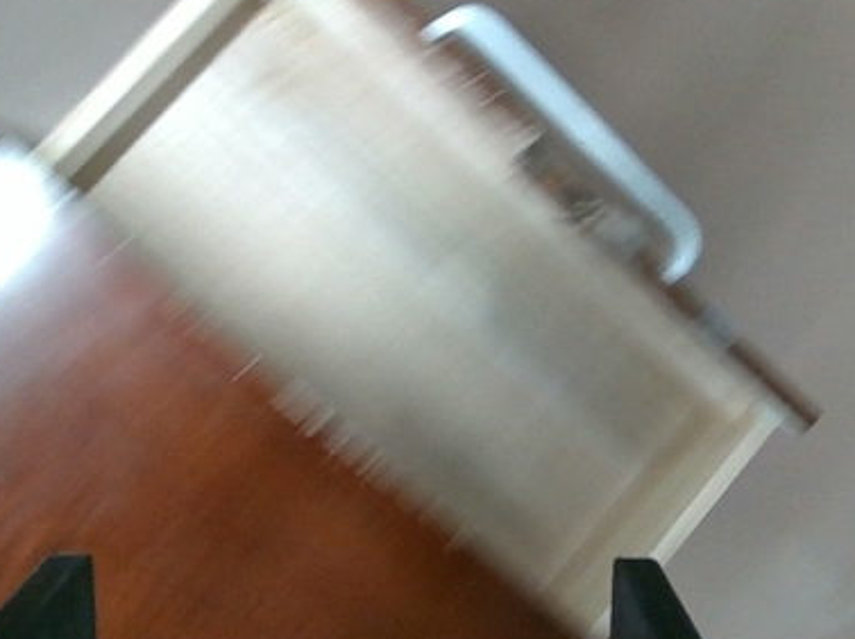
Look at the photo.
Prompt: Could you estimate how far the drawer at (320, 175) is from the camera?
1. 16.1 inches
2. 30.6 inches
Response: 1

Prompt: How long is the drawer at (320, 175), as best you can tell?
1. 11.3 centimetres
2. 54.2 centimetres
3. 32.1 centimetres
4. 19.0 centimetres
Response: 3

